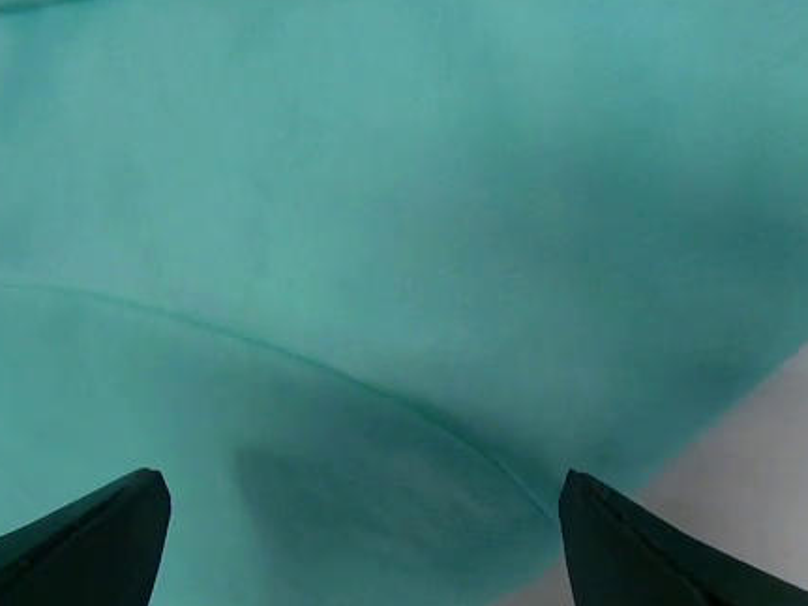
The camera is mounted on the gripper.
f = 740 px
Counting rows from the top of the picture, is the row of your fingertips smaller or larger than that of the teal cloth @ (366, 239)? larger
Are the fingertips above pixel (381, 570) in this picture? yes
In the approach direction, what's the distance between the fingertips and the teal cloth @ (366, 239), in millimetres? 43
